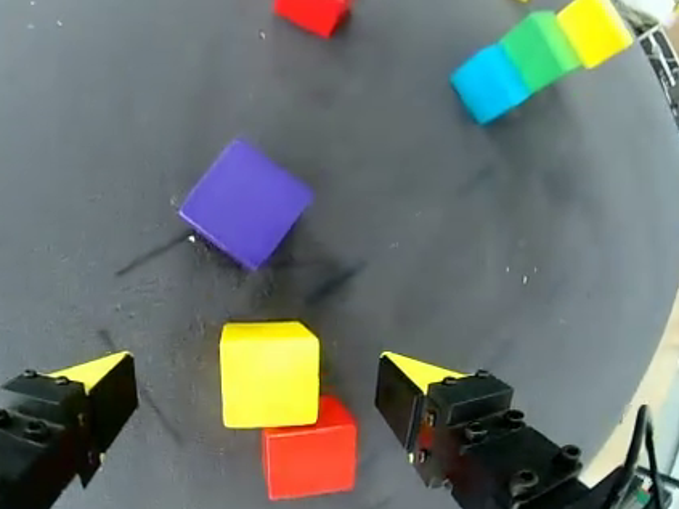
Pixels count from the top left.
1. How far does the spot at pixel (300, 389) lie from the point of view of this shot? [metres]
approximately 0.096 m
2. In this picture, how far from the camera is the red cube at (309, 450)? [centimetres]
approximately 9.7 cm
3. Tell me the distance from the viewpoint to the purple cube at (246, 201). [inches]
approximately 3.7 in
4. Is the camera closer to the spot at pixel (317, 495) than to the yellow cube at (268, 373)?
no
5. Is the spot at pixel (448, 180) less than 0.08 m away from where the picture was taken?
no
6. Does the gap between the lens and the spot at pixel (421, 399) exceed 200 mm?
no
